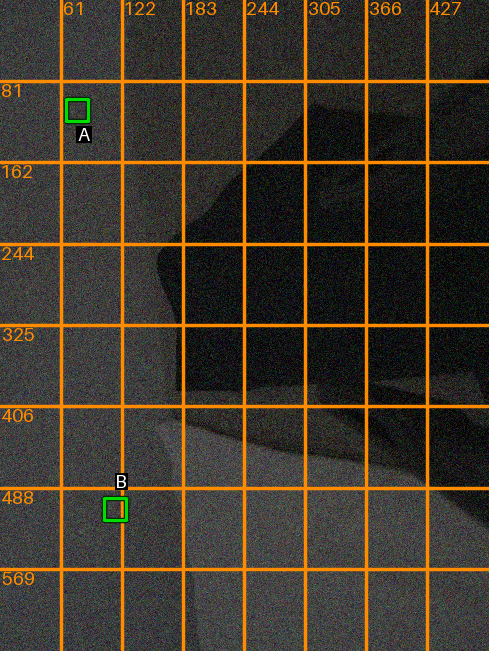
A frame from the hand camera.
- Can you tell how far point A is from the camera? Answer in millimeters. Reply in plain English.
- About 435 mm from the camera.
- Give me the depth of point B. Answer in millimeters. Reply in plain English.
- Its depth is about 468 mm.
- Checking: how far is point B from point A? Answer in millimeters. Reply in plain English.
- Somewhere around 401 mm.
